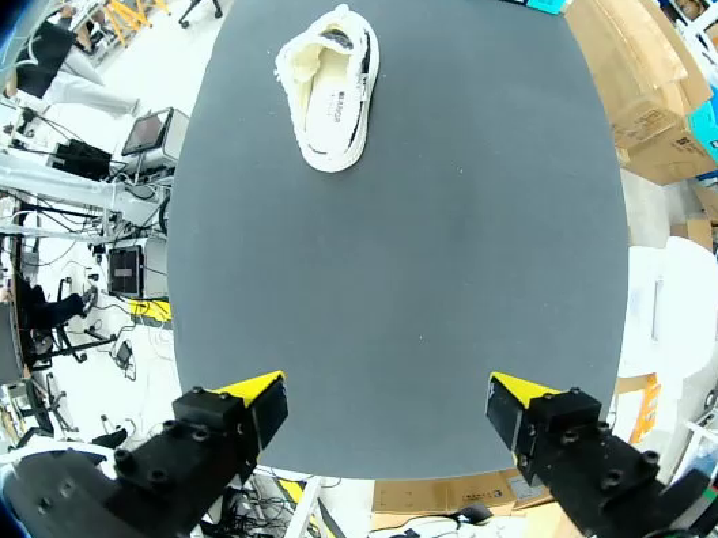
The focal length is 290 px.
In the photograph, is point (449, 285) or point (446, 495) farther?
point (446, 495)

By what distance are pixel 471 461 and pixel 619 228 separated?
1.343 feet

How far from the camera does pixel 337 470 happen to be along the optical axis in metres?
0.336

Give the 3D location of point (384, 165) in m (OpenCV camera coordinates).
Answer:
(0.029, -0.125, 0.327)

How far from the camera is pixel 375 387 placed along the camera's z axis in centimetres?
33.0

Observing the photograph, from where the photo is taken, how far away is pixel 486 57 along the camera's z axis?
0.312 meters

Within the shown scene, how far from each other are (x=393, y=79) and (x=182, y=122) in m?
1.118

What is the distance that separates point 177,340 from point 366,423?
11.74 inches

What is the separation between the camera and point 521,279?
1.017 feet

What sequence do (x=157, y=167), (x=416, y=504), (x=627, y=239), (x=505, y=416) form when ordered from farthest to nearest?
(x=157, y=167), (x=416, y=504), (x=627, y=239), (x=505, y=416)

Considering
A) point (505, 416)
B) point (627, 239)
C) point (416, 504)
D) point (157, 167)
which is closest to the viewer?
point (505, 416)

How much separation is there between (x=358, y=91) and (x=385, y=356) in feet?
1.010

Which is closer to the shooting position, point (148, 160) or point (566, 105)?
point (566, 105)

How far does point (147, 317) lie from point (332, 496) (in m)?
1.375

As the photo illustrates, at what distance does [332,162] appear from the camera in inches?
12.36

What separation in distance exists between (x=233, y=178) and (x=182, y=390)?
331 millimetres

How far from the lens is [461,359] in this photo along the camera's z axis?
31.9cm

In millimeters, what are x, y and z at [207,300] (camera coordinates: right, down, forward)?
(-208, 43, 351)

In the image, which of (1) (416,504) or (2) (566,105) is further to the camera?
(1) (416,504)

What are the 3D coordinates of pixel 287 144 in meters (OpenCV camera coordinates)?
(-0.095, -0.161, 0.340)

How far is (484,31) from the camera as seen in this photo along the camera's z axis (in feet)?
1.020

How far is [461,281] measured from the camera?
1.043 feet

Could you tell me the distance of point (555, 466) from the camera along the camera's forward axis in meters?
0.044
